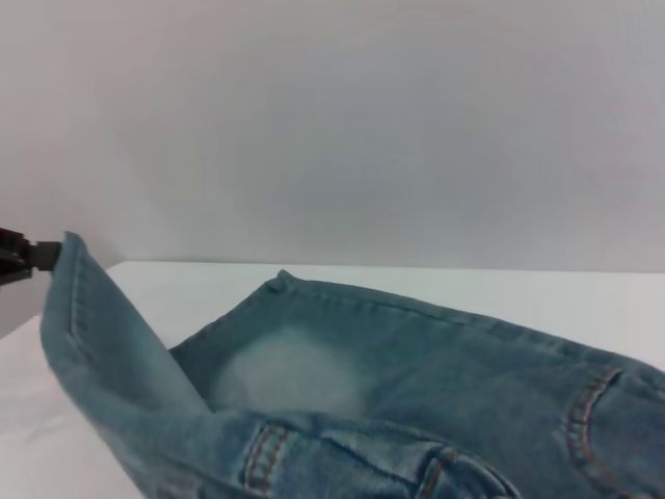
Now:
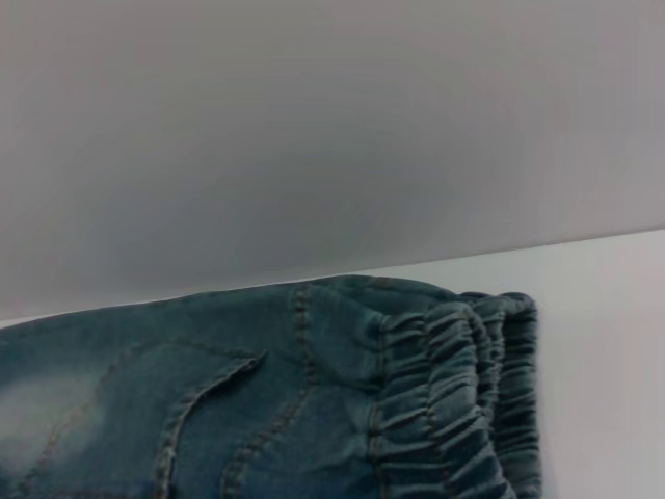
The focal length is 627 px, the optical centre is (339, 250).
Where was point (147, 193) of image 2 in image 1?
[507, 170]
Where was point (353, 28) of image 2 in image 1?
out of view
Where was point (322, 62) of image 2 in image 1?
out of view
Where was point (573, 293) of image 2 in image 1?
out of view
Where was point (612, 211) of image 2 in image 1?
out of view
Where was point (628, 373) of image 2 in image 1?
out of view
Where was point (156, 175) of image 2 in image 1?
[522, 153]
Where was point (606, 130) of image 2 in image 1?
out of view
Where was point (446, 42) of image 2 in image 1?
out of view
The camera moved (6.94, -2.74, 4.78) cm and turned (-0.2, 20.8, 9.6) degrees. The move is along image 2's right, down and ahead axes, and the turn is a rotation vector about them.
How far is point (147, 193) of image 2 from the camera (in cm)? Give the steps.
In image 1: (507, 170)
Lens distortion: small
Without the rotation = (507, 170) rotated by (0.2, -20.8, -9.6) degrees = (261, 163)
Shift in x = 261 - 147 = 114 px
Pixels from centre = 261 - 339 = -78 px
Depth = (focal length * move right - pixels from centre * move ahead) / shift = (627 * 6.94 - (-78) * 4.78) / 114 = (4351.38 - (-372.84)) / 114 = 4724.22 / 114 = 41.4 cm
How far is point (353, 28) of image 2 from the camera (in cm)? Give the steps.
In image 1: out of view, so can't triangulate
Depth: about 32.7 cm
